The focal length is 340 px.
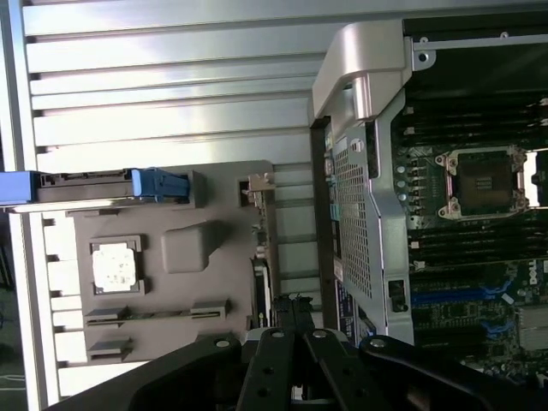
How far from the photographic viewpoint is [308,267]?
37.4 centimetres

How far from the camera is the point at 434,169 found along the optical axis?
352 millimetres

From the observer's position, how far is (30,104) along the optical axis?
0.366 meters

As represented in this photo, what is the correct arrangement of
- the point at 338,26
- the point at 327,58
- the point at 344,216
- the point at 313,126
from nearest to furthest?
the point at 327,58, the point at 344,216, the point at 313,126, the point at 338,26

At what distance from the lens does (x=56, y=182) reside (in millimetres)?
214

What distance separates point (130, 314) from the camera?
0.361 m

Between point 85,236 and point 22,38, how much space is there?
0.747 feet

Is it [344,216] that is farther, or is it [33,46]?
[33,46]

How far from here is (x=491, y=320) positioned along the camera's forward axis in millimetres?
359

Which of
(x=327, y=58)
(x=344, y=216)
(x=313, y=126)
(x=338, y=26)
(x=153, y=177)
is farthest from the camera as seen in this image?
(x=338, y=26)

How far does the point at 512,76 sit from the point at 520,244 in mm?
174

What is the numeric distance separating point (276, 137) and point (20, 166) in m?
0.283

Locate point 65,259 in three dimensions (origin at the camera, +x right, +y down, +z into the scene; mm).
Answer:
(-230, 55, 370)

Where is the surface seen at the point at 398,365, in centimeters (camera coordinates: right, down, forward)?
(3.5, 4.3, 9.3)

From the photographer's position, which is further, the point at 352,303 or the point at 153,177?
the point at 352,303

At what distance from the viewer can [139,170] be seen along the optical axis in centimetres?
20.5

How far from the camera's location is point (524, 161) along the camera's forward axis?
1.144 feet

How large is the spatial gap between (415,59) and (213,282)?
280mm

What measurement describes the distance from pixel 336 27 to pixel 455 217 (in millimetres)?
241

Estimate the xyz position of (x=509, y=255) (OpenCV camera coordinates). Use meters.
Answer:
(0.251, 0.049, 0.355)

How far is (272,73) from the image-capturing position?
0.367 meters

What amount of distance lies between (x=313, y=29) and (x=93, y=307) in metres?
0.386

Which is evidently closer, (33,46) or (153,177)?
(153,177)
